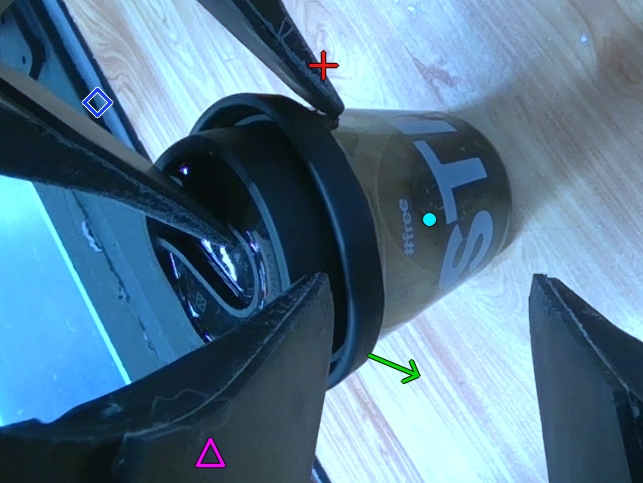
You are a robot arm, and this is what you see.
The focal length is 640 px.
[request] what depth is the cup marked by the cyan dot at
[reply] 185 mm
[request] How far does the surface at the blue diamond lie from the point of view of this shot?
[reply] 461 mm
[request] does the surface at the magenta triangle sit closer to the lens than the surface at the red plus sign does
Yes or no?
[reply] yes
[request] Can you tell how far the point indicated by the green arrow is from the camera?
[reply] 291 mm
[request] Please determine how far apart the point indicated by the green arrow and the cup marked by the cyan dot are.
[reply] 126 mm
